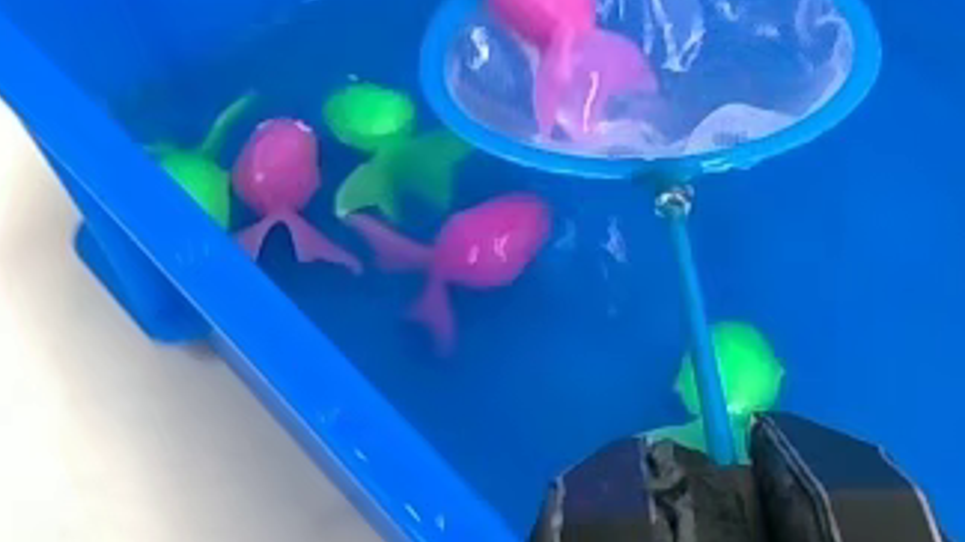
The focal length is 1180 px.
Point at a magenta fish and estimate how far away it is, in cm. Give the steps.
Pixel: (489, 242)
Opposite edges: (419, 270), (532, 193)
Size in pixels = sqrt((532 - 419)**2 + (270 - 193)**2) = 137 px
Actual size ~ 2.8 cm
Depth = focal length * actual size / size in pixels = 1180 * 2.8 / 137 = 24.1 cm
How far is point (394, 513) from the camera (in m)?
0.151
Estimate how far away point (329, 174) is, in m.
0.257
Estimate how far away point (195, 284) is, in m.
0.175
